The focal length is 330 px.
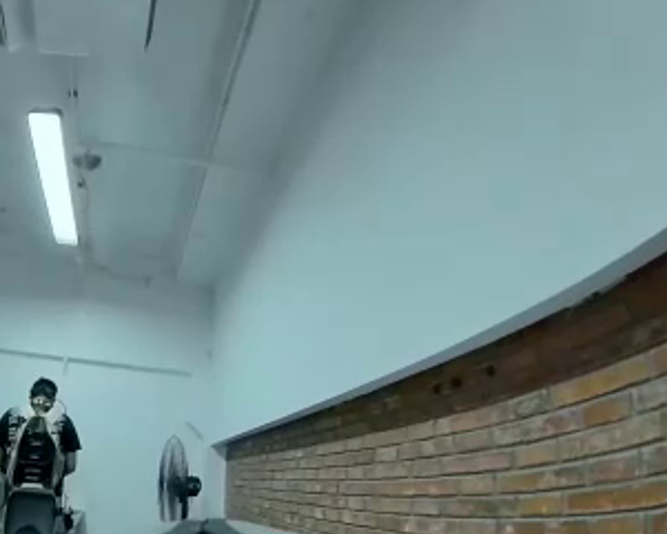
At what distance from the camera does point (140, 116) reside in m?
2.094

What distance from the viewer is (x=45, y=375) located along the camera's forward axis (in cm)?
222.8

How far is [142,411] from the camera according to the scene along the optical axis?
257.3 cm

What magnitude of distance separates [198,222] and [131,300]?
1205mm

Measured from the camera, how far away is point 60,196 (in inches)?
75.49

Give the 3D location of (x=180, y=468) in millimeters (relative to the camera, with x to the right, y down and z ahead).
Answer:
(-1050, 1487, 1985)

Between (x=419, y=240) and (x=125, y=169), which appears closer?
(x=419, y=240)

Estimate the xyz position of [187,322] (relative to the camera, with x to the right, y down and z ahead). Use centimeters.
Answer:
(-152.2, 55.6, 328.9)

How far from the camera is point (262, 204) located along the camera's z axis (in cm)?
263.8

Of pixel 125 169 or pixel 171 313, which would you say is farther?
pixel 171 313

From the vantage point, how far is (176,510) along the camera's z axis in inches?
72.03

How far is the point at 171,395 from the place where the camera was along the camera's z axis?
2.799 metres

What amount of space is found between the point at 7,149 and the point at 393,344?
3179 mm

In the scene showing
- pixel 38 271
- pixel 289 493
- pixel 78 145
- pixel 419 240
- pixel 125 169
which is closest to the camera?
pixel 419 240

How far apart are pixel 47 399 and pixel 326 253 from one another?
1.749 metres

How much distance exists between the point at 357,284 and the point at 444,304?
1.431ft

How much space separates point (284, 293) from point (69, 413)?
2366mm

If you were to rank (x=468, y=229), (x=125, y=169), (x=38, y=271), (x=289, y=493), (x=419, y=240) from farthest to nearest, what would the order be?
(x=38, y=271)
(x=125, y=169)
(x=289, y=493)
(x=419, y=240)
(x=468, y=229)

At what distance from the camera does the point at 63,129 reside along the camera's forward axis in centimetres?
159.7

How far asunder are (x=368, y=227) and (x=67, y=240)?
247.0cm

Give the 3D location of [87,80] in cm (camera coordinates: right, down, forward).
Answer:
(-146.2, -135.5, 176.9)

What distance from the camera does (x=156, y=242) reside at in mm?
3125

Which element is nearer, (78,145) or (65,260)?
(78,145)
